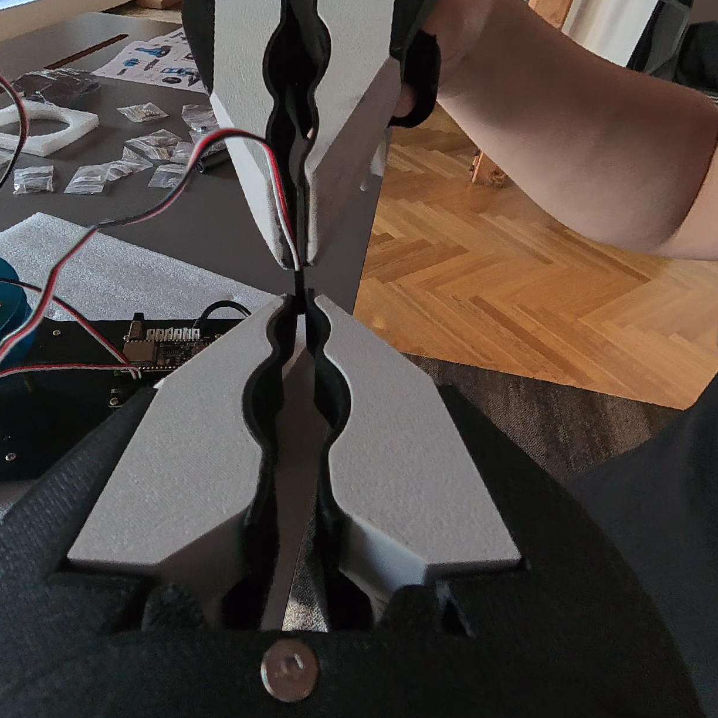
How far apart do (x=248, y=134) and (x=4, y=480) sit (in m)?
0.24

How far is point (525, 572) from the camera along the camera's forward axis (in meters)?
0.07

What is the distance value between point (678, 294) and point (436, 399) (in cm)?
286.9

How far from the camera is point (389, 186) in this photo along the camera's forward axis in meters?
2.90

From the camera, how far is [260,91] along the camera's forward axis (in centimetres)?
14.2

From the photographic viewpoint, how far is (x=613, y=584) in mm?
67

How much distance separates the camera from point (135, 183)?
1.645 feet

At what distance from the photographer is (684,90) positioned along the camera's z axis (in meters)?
0.29

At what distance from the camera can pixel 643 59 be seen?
14.795 feet

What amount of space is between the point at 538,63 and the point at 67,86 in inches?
27.58

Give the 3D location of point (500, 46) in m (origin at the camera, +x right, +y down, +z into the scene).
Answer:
(0.065, -0.151, 0.230)

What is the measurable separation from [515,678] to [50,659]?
52 mm

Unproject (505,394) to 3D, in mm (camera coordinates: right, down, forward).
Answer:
(525, 123, 1837)

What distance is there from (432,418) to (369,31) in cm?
12.1

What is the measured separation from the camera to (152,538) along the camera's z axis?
65mm

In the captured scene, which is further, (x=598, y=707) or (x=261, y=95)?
(x=261, y=95)

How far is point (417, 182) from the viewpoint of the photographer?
2991 mm

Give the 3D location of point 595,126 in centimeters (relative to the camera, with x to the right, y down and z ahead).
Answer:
(12.6, -12.8, 27.0)
